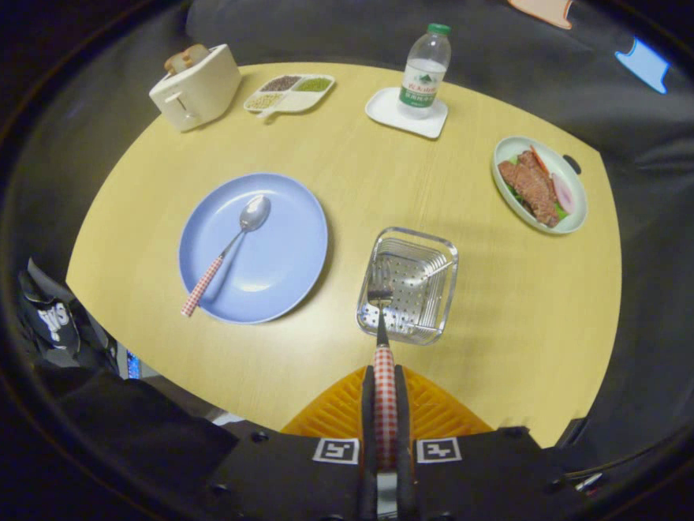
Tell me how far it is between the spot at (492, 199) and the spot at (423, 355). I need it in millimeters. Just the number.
285
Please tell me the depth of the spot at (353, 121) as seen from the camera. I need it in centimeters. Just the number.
39.0
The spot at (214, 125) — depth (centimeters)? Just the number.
40.1
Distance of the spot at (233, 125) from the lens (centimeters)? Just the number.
39.7
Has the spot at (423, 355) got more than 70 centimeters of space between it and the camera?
Nope.
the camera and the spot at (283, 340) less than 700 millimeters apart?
Yep.
